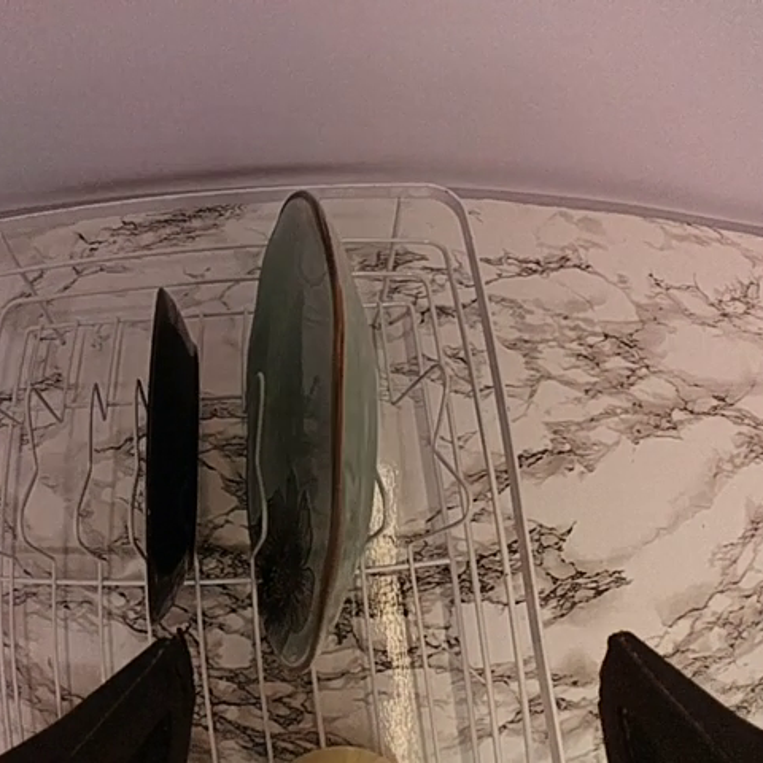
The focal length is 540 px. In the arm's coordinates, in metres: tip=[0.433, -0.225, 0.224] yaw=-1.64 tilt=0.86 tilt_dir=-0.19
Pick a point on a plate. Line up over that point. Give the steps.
Plate: at (325, 326)
Spot straight below the gripper: (347, 634)
Gap right in the image ≈ -0.015 m
Gap up in the image ≈ 0.087 m
Image right, in the arm's axes = (cos(yaw), sin(yaw)) = (cos(-1.64), sin(-1.64)) = (-0.069, -0.998)
Image up, in the arm's axes = (-sin(yaw), cos(yaw)) = (0.998, -0.069)
Move = gap right × image right + gap up × image up = -0.015 × (-0.069, -0.998) + 0.087 × (0.998, -0.069) = (0.088, 0.009) m
New position = tip + move = (0.433, -0.225) + (0.088, 0.009) = (0.521, -0.216) m
Length of the move = √(0.088² + 0.009²) = 0.088 m
Lined up to begin with (within 0.02 m)? 0.088 ≥ 0.02, so no
